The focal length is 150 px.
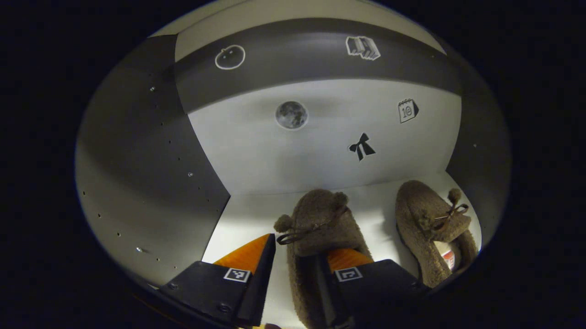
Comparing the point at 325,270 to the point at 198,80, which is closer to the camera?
the point at 325,270

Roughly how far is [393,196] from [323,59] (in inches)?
10.45

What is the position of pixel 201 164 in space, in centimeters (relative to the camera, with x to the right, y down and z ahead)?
(-15.5, -0.5, 21.3)

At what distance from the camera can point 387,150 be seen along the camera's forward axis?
0.648ft

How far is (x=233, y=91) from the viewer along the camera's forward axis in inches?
6.07

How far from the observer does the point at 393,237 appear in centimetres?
14.8

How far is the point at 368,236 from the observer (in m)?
0.165

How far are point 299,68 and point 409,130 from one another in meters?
0.190

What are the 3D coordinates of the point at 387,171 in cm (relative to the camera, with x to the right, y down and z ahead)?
(17.0, 0.9, 22.4)

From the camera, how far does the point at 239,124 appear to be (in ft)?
0.607

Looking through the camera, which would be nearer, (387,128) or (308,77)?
(308,77)

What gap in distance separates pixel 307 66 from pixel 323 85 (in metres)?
0.033

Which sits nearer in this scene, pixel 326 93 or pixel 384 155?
pixel 326 93

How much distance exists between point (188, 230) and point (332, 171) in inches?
9.79

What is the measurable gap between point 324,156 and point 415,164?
0.624 feet

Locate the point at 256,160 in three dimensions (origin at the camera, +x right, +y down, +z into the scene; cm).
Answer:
(-5.6, -1.2, 22.3)

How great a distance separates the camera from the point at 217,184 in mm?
251

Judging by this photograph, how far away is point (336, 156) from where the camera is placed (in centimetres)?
21.3

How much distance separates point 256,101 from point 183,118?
125 mm

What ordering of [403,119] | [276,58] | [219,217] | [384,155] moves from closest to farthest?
[276,58], [403,119], [384,155], [219,217]

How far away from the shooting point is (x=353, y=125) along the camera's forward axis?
17.8 centimetres

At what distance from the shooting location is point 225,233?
0.207 meters

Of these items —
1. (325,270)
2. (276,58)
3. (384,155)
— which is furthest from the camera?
(384,155)
